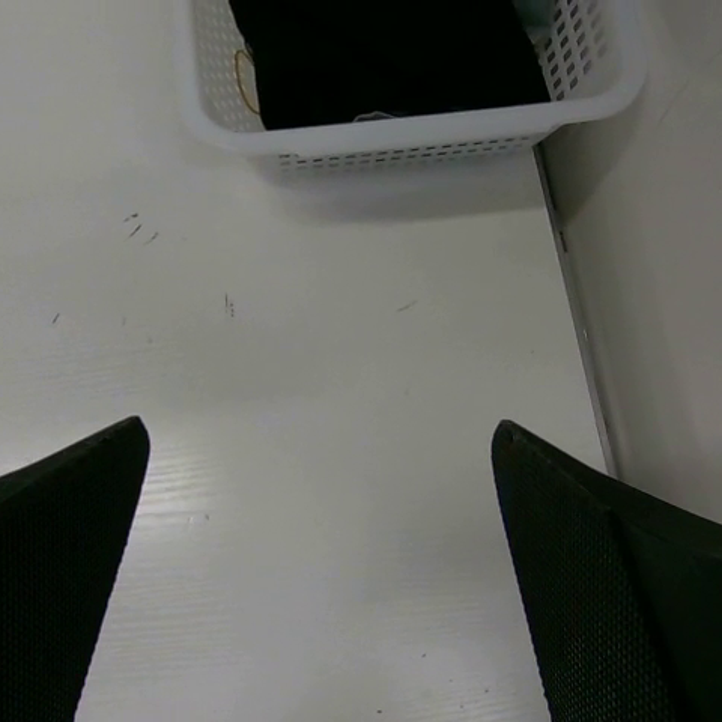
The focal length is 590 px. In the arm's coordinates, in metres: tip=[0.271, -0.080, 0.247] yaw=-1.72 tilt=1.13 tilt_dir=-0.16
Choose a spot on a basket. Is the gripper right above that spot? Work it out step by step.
Basket: at (593, 59)
Where the gripper would land: (332, 481)
Offset right in the image ≈ 0.160 m
Offset up in the image ≈ 0.250 m
Image right, in the arm's axes = (cos(yaw), sin(yaw)) = (cos(-1.72), sin(-1.72)) = (-0.149, -0.989)
Image up, in the arm's axes = (-sin(yaw), cos(yaw)) = (0.989, -0.149)
Move = offset right × image right + offset up × image up = 0.160 × (-0.149, -0.989) + 0.250 × (0.989, -0.149) = (0.223, -0.195) m
Goal = tip + move = (0.271, -0.080) + (0.223, -0.195) = (0.494, -0.275) m
Length of the move = √(0.223² + (-0.195)²) = 0.296 m
Lined up (within 0.02 m)? 0.296 ≥ 0.02, so no
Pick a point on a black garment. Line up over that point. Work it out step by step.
Black garment: at (336, 60)
Where the gripper would land: (332, 481)
Offset right in the image ≈ 0.001 m
Offset up in the image ≈ 0.266 m
Image right, in the arm's axes = (cos(yaw), sin(yaw)) = (cos(-1.72), sin(-1.72)) = (-0.149, -0.989)
Image up, in the arm's axes = (-sin(yaw), cos(yaw)) = (0.989, -0.149)
Move = offset right × image right + offset up × image up = 0.001 × (-0.149, -0.989) + 0.266 × (0.989, -0.149) = (0.263, -0.041) m
Goal = tip + move = (0.271, -0.080) + (0.263, -0.041) = (0.534, -0.121) m
Length of the move = √(0.263² + (-0.041)²) = 0.266 m
Lined up to begin with (within 0.02 m)? 0.266 ≥ 0.02, so no
